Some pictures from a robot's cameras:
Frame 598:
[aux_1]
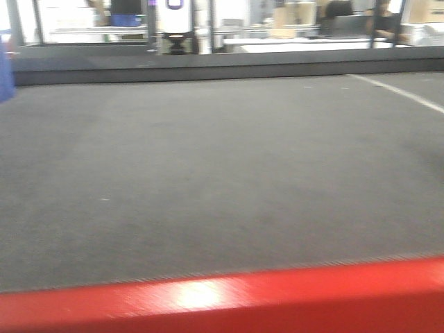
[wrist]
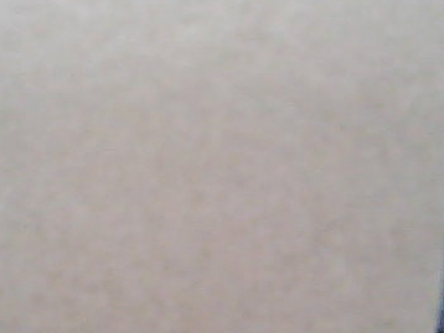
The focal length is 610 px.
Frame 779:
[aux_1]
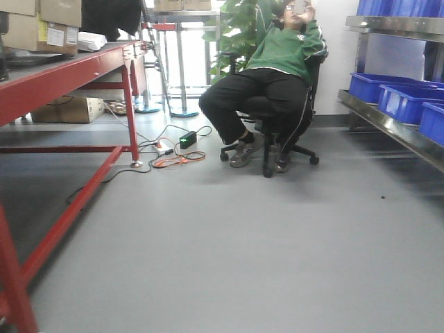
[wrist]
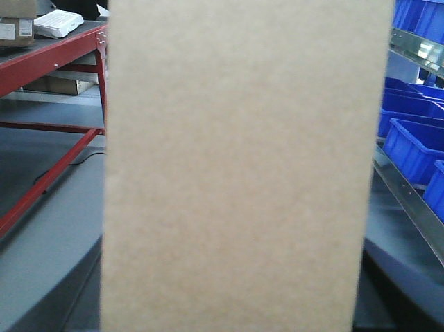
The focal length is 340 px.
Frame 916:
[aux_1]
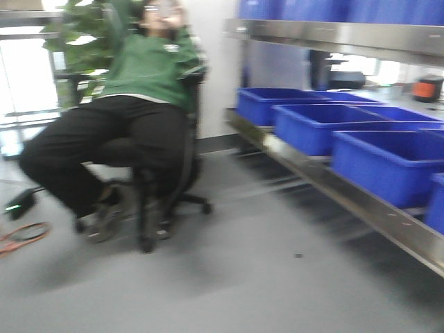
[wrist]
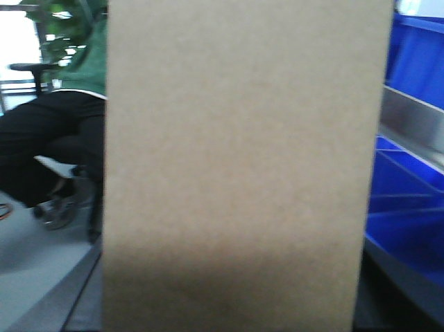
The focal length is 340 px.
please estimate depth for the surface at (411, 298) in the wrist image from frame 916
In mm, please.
~66 mm
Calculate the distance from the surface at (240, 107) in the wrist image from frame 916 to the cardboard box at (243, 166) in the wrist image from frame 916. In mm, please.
~12 mm
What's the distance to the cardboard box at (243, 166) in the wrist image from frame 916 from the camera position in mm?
~70 mm
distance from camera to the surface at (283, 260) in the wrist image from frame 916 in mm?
~72 mm
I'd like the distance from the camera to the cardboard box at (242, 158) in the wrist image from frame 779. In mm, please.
~68 mm
